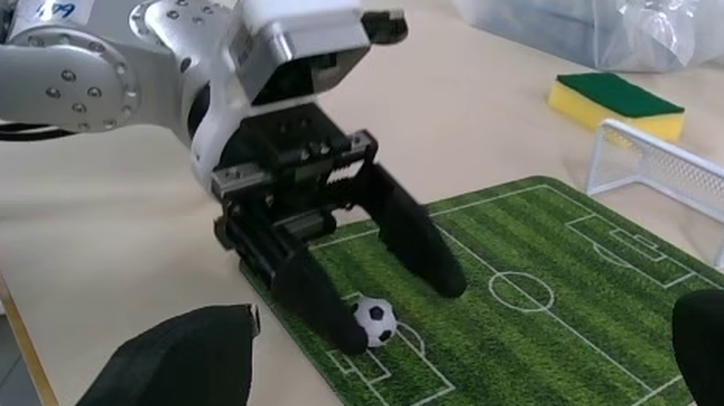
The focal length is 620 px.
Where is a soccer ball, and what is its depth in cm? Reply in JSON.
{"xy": [374, 313], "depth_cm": 28.0}
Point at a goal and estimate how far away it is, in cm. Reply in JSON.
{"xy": [629, 162], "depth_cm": 49.1}
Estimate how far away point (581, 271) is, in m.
0.347
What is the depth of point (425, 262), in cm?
28.0
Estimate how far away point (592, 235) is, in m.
0.383
